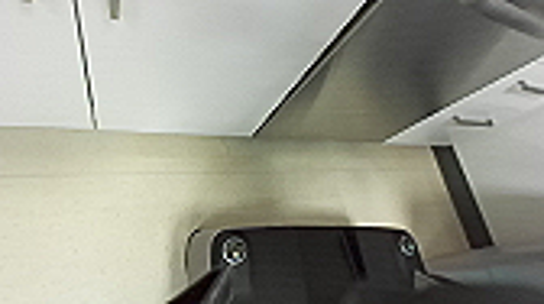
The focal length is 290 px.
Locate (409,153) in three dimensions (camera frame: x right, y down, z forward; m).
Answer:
(0.712, 0.008, 1.517)

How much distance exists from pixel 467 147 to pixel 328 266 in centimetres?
103.0

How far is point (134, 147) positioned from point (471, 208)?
1.480 m

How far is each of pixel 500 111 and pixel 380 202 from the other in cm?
58.5

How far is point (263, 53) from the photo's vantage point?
24.66 inches

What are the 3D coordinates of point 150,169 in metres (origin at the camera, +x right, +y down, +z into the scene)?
(-0.385, 0.057, 0.932)

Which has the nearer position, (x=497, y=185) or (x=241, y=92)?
(x=241, y=92)

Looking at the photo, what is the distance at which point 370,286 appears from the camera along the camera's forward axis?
2.488 ft

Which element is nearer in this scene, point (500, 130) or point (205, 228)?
point (205, 228)

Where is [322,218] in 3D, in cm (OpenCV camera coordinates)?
(19.4, 25.7, 113.4)

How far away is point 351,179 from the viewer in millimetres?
1276

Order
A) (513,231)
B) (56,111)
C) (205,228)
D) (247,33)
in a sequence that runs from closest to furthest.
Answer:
(247,33)
(56,111)
(205,228)
(513,231)

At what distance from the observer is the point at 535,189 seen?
1168mm

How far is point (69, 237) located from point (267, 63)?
701mm

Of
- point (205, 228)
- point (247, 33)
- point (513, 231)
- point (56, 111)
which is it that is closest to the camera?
point (247, 33)

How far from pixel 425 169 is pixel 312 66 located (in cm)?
112.0

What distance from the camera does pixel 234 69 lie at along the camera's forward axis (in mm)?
670

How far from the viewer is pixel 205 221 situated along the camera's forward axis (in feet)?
3.087

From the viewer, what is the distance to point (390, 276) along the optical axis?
795 millimetres

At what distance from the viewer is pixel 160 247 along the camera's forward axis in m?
0.865

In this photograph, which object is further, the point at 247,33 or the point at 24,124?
the point at 24,124

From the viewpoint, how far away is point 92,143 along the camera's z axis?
891 millimetres

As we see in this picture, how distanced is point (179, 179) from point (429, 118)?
0.937 metres
